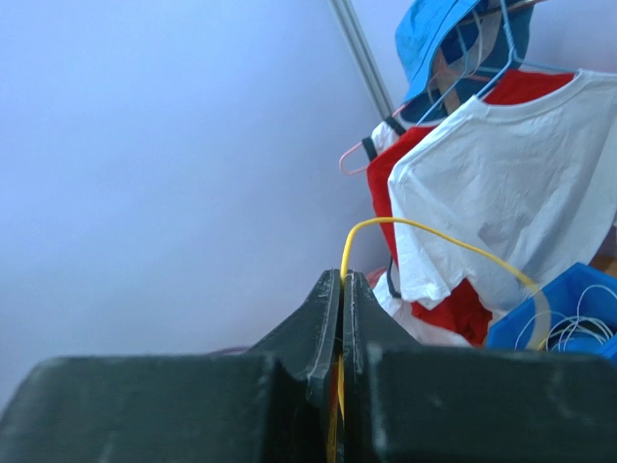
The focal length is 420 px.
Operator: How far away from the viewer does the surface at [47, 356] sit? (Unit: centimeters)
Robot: 79.5 cm
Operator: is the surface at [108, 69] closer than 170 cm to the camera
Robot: yep
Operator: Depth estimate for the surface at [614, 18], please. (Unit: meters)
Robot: 0.565 m
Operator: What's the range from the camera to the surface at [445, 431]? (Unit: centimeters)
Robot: 3.0 cm
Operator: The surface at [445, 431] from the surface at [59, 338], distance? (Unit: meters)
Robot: 0.919 m
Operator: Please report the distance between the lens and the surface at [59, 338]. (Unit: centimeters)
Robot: 79.9 cm
